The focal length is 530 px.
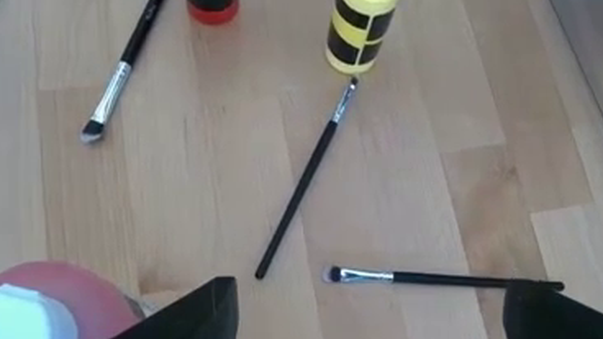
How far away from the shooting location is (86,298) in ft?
0.51

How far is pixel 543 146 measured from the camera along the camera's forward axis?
1.117 ft

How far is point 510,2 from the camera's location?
0.38 meters

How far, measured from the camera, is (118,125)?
1.060ft

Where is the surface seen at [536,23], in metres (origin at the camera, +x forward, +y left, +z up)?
(0.374, -0.166, 0.102)

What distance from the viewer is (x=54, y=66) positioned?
0.33 metres

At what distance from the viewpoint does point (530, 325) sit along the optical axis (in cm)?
9.1

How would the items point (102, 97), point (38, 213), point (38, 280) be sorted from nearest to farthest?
point (38, 280)
point (38, 213)
point (102, 97)

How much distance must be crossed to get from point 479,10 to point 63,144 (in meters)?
0.28

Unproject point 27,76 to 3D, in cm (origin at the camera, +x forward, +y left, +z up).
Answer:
(33.0, 16.4, 5.5)

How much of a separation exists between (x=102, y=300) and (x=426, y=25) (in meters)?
0.29

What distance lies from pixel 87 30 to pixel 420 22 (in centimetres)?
21.5

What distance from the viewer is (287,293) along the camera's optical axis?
295 millimetres

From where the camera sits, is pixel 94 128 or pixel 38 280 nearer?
pixel 38 280

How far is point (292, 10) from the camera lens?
0.36 meters

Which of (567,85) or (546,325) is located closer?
(546,325)

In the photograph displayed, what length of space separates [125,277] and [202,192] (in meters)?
0.06

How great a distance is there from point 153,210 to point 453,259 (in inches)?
6.96

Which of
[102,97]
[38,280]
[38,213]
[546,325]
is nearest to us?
[546,325]

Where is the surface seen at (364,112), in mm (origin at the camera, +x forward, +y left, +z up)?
(339, -40, 36)

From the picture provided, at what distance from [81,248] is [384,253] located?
0.17 meters

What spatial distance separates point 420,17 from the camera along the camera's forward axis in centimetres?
36.8
